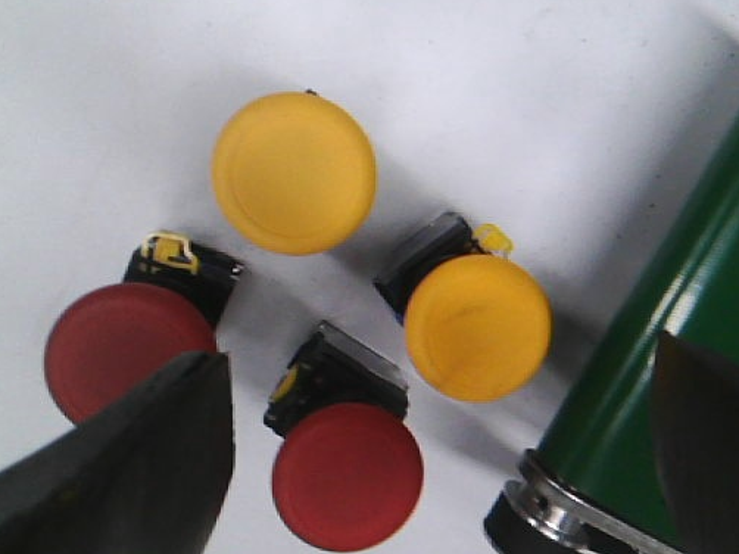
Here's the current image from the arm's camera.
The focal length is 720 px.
Q: With the gripper at the image centre, which of its sides is less likely to bump the red button seen at (121, 332), right or left?
A: right
Q: Rotate the picture 90 degrees anticlockwise: which edge, top or bottom, is the red button seen at (121, 332) now closer to?
A: bottom
